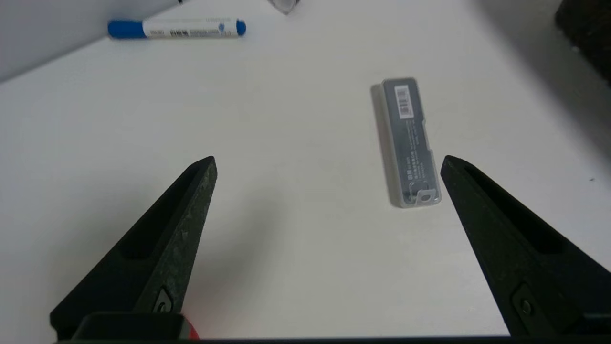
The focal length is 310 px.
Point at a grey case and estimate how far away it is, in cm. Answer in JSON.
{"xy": [406, 143], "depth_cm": 28.5}
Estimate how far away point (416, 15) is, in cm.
33.7
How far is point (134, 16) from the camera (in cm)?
34.3
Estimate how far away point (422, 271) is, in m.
0.279
